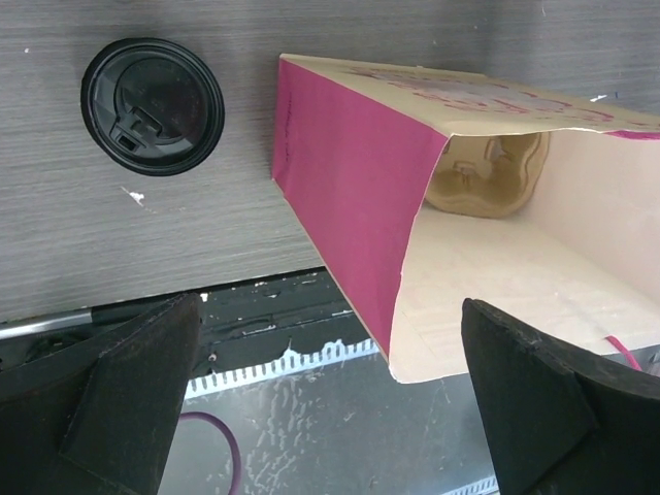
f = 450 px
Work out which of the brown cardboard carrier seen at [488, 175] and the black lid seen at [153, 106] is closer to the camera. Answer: the black lid
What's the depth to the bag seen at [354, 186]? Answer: 221 mm
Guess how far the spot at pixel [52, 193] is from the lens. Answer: 365 mm
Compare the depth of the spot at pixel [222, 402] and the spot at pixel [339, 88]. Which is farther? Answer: the spot at pixel [222, 402]
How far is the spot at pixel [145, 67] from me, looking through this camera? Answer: 306 mm
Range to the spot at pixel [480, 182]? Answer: 405 mm
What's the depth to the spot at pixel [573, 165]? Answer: 345 mm
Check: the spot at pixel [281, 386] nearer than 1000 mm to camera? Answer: yes
